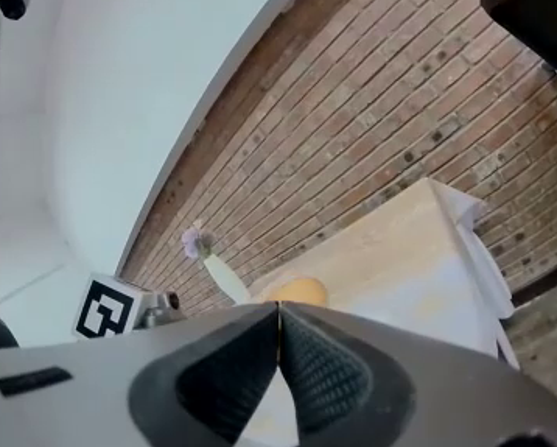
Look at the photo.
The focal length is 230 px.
Looking at this photo, what's the depth of point (434, 306), in millimeters? Just the number.
Answer: 247
Looking at this photo, what's the depth of point (81, 193), in millimeters? Just the number.
Answer: 1716
Looking at this photo, what's the depth of point (302, 207), in millimeters? Just the number.
Answer: 960
Looking at this photo, what's the depth of point (385, 11), in millimeters? Just the number.
Answer: 509
Looking at this photo, what's the depth of point (433, 45), in millimeters? Just the number.
Answer: 502
Looking at this photo, what's the depth of point (83, 126), in millimeters? Just the number.
Answer: 1280
Could you work out the distance between point (302, 207) and point (352, 292), in millimeters? Just the number.
Answer: 574
